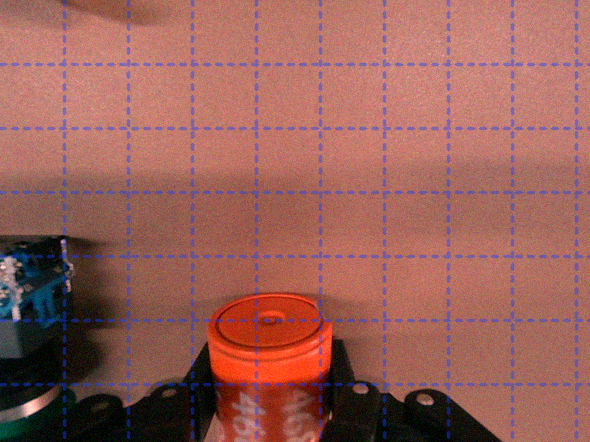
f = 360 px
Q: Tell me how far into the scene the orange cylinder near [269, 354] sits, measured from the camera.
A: 115 millimeters.
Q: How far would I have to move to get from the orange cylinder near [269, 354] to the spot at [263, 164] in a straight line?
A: 69 millimeters.
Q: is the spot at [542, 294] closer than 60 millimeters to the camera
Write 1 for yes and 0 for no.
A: 0
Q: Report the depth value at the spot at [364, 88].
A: 132 millimeters.
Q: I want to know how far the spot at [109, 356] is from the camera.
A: 158 millimeters.
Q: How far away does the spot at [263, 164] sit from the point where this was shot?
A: 138 millimeters.
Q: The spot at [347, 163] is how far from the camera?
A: 139 millimeters.
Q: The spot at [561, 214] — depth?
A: 144 millimeters.
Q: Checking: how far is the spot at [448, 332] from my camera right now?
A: 156 millimeters.
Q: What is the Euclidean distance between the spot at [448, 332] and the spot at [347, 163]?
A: 87 millimeters.
